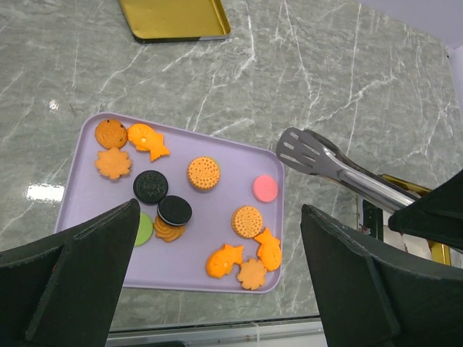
L/R of the orange round cookie @ (247,220) w.r.t. gripper ... right
L/R of the purple tray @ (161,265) w.r.t. gripper ... left
the orange round cookie @ (247,220) forward offset from the fingertips along the tool axis (inches) ... 5.3
the purple tray forward separation from the fingertips along the tool axis (inches) ... 2.4
